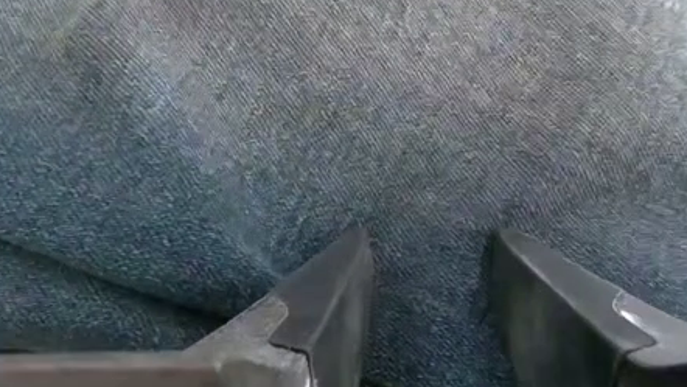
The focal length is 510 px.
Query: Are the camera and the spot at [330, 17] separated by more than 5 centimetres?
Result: yep
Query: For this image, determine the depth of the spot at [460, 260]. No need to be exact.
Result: 11 centimetres
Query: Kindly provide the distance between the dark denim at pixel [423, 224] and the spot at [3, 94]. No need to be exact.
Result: 9 centimetres
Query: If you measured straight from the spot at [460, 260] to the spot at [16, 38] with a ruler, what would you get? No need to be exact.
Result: 11 centimetres
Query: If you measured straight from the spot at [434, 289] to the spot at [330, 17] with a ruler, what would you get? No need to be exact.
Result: 7 centimetres
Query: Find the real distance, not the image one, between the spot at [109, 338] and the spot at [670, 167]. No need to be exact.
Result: 13 centimetres
